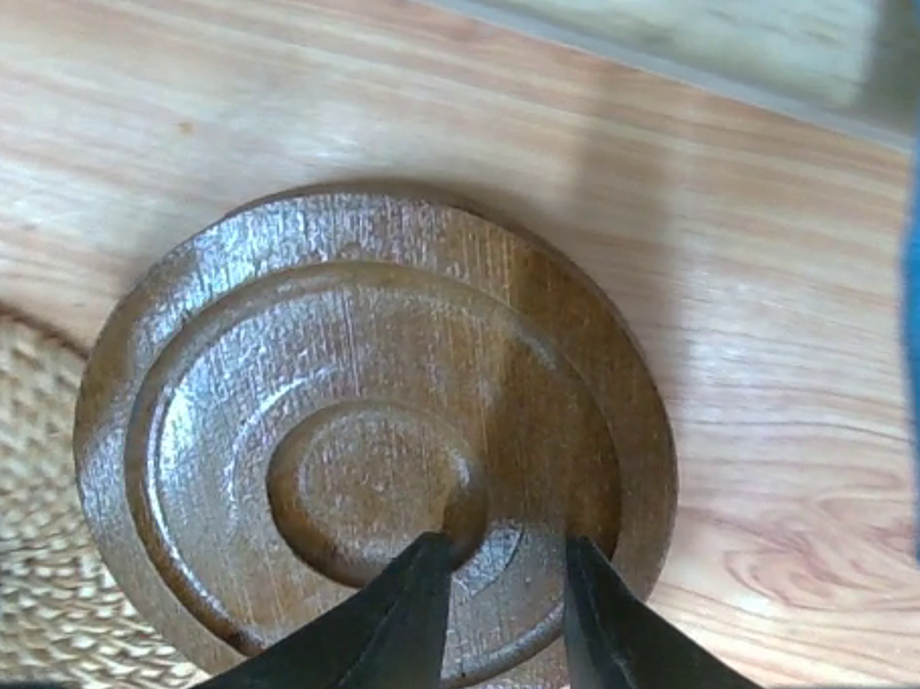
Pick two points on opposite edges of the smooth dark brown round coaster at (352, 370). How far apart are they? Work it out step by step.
Real size: about 10.7 cm
Edges: (85, 373), (672, 516)
Apparent size = sqrt((672 - 85)^2 + (516 - 373)^2) = 604 px
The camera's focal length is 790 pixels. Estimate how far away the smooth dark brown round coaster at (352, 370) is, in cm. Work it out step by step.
Distance from the camera = focal length * real size / apparent size = 790 * 10.7 / 604 = 14.0 cm
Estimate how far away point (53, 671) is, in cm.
18.2
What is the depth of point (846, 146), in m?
0.13
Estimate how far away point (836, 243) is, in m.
0.13
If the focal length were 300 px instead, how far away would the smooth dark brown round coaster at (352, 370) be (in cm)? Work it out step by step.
Distance from the camera = focal length * real size / apparent size = 300 * 10.7 / 604 = 5.3 cm
